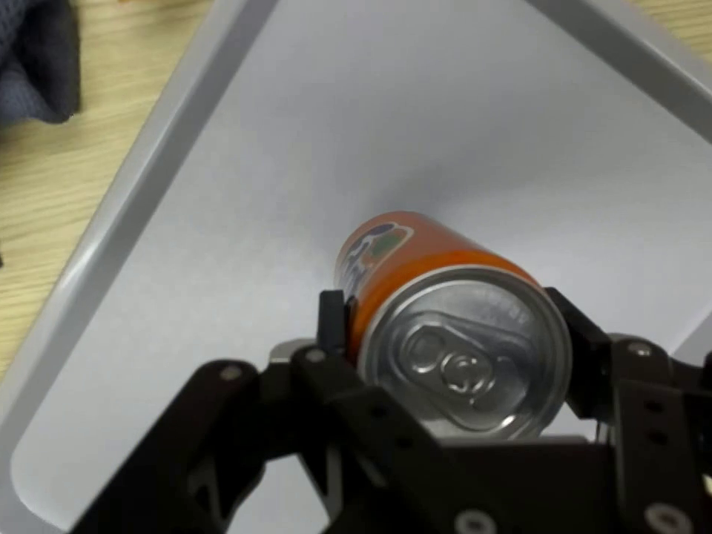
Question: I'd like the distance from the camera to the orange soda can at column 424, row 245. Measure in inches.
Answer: Approximately 6.2 inches.

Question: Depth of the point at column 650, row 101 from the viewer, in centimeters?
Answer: Approximately 26.4 centimeters.

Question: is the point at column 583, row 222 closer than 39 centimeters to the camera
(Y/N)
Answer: Y.

